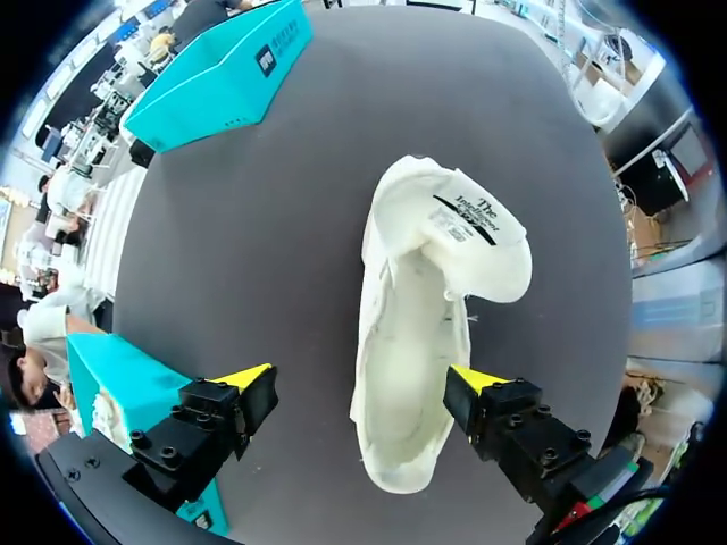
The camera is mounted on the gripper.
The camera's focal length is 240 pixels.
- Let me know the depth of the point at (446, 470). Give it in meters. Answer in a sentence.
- I'd estimate 0.206 meters.
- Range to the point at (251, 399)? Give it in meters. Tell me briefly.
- Close to 0.078 meters.
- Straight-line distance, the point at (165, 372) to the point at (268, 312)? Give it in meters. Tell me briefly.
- Just about 0.203 meters.
